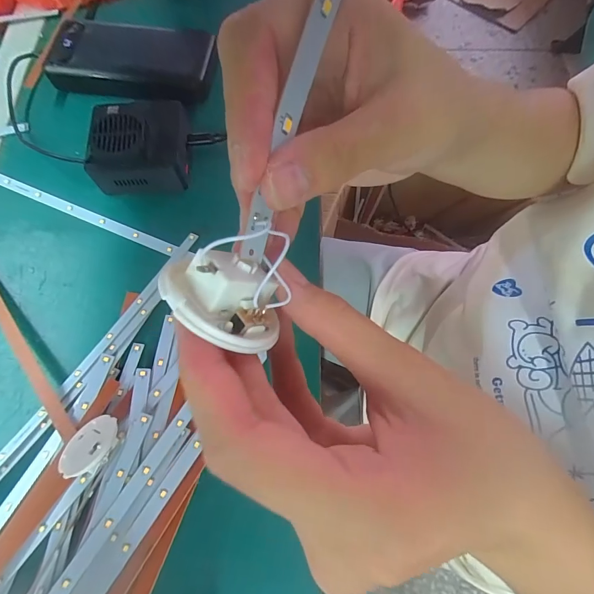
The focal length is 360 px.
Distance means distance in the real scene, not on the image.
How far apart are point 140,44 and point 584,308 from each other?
0.420 meters

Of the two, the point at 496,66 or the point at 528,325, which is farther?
the point at 496,66

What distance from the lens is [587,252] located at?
8.79 inches

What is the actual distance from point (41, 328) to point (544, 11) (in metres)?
1.882

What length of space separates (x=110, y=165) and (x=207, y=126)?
9.2 cm

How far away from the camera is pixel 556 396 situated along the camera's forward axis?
26.3 cm

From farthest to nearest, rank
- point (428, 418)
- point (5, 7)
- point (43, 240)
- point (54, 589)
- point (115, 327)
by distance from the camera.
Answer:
point (5, 7)
point (43, 240)
point (115, 327)
point (54, 589)
point (428, 418)

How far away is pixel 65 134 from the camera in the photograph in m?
0.333

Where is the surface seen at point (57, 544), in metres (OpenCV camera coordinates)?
(-0.142, 0.147, 0.214)

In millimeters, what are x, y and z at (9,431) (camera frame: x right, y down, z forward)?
(-203, 95, 254)

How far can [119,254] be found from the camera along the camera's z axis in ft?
0.987

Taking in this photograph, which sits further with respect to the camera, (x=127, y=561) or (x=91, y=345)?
(x=91, y=345)

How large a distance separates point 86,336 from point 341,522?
26.7 cm

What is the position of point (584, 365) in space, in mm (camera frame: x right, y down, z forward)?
(176, 42, 220)

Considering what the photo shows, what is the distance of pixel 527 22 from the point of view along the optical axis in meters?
1.332

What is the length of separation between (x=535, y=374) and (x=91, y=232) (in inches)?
14.77

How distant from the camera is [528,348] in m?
0.284

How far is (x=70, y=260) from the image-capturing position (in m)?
0.298

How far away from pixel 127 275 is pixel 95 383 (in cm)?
8.8

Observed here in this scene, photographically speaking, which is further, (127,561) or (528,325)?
(528,325)

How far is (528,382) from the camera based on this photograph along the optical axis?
27.5cm

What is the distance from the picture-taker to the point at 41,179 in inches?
12.57

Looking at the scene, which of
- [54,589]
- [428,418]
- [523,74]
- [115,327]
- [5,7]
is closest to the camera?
[428,418]
